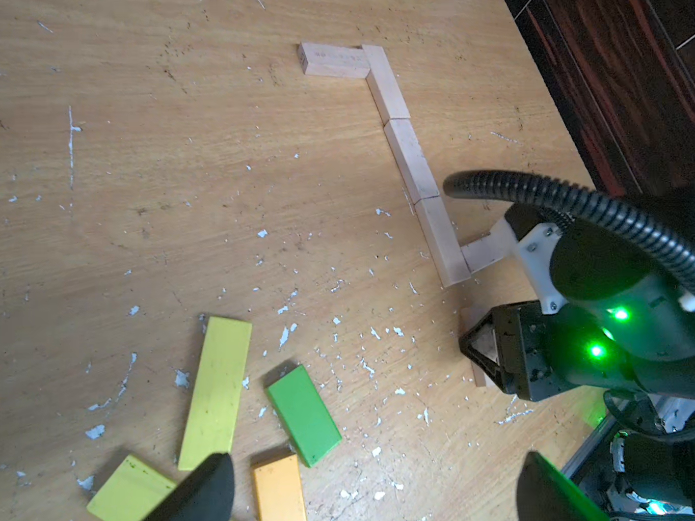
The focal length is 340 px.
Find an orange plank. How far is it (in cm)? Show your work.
Location: (282, 514)
Edges: (256, 516), (306, 509)
Size in the image = √((306 - 256)² + (516 - 509)²) = 50 px
Physical size ≈ 3.2 cm
Distance from the camera = focal length × physical size / size in the image = 340 × 3.2 / 50 = 21.8 cm
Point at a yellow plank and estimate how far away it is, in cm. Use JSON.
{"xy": [215, 390], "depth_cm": 22.4}
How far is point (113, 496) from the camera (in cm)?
18.7
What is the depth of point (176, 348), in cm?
23.3
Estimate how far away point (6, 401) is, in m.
0.189
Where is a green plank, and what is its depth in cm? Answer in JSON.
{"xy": [303, 417], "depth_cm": 24.2}
